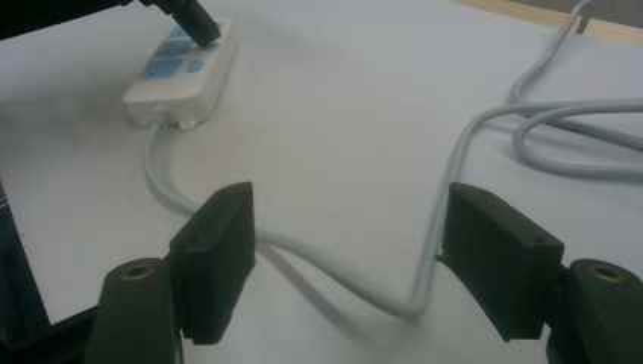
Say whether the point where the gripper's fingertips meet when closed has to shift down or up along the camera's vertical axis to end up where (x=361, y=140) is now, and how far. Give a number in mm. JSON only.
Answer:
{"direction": "up", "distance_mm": 39}

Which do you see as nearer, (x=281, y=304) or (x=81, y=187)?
(x=281, y=304)

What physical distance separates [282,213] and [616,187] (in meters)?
0.216

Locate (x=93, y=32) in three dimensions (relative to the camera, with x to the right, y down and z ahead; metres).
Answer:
(-0.299, -0.196, 0.429)

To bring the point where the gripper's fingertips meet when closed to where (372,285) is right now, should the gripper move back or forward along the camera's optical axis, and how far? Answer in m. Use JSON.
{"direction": "forward", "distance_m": 0.063}

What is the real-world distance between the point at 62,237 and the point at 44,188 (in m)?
0.059

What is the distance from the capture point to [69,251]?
21.3cm

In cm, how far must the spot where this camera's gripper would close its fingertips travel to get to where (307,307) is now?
9.1

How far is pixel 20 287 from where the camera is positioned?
0.651 ft

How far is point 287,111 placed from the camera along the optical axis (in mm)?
288

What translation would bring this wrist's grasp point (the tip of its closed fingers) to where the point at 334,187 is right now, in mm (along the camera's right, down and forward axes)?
(0, -3, 117)

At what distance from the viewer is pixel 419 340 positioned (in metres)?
0.162

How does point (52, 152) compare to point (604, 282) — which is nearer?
point (604, 282)

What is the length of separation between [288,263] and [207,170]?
10.4cm

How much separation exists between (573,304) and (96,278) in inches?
9.13

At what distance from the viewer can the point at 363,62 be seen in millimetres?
329

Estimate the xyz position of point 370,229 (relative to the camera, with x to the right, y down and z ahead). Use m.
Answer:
(0.031, 0.030, 0.205)

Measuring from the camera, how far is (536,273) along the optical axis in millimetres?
70

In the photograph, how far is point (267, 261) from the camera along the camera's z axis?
0.197m

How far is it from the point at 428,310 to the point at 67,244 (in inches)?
9.02

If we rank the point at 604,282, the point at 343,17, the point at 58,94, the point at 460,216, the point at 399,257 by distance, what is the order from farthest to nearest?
the point at 343,17 → the point at 58,94 → the point at 399,257 → the point at 460,216 → the point at 604,282

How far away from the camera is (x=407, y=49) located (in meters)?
0.339

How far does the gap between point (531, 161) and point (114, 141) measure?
1.073ft

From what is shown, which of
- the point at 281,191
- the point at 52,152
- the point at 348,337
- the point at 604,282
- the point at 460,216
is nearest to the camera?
the point at 604,282

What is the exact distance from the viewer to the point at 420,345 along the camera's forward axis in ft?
0.527

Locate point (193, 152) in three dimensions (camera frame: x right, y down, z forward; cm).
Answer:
(-10.2, -2.3, 26.4)

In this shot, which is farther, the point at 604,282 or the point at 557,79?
the point at 557,79
